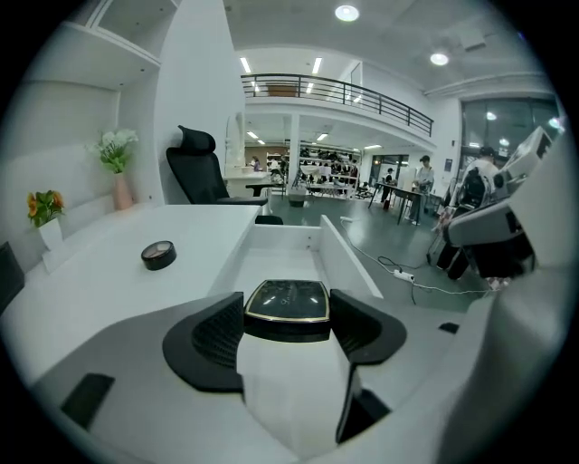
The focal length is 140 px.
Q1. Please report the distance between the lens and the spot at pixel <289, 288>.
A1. It's roughly 11 centimetres from the lens.

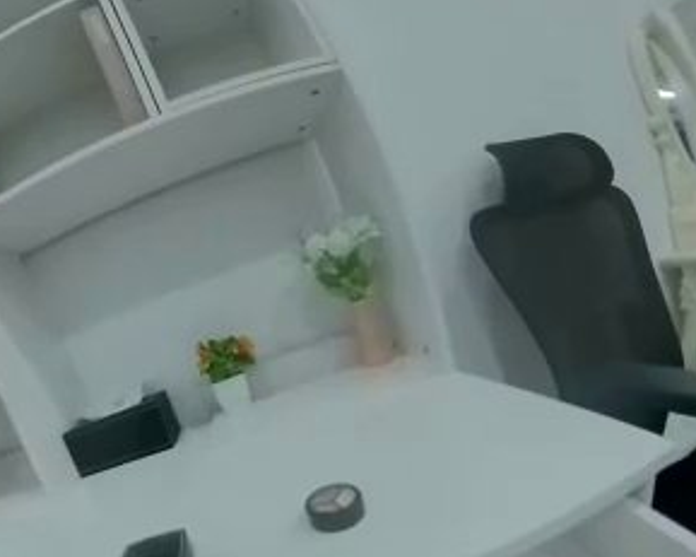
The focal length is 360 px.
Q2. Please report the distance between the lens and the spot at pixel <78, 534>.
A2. It's roughly 28 centimetres from the lens.

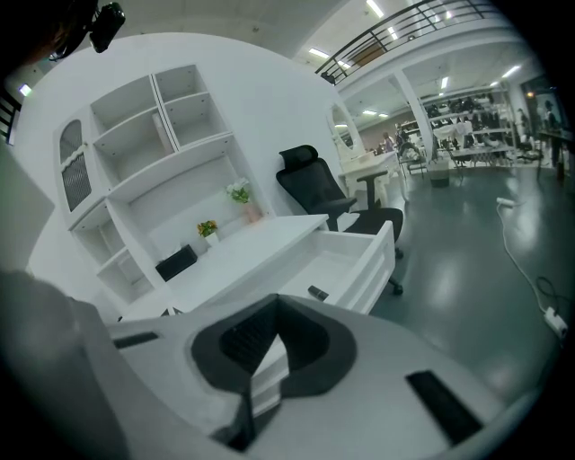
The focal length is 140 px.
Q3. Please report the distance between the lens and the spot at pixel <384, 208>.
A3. It's roughly 89 centimetres from the lens.

